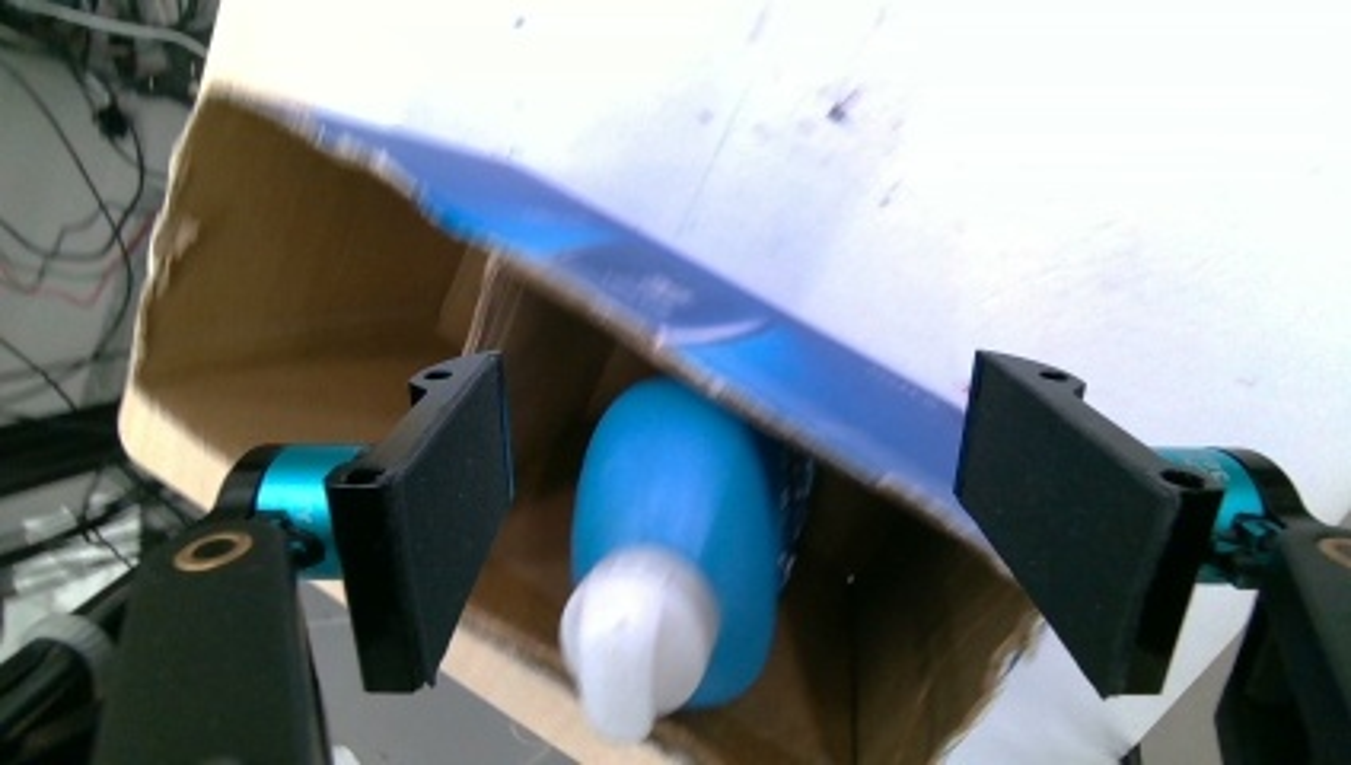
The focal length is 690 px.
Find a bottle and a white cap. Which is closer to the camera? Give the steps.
Bottle: at (693, 486), depth ≈ 17.0 cm
White cap: at (638, 613), depth ≈ 14.1 cm
Compare the depths: 14.1 < 17.0
Answer: white cap
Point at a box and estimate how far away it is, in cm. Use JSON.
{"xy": [368, 253], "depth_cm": 28.3}
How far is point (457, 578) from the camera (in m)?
0.084
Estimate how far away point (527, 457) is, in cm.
28.2
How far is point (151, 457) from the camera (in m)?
0.214
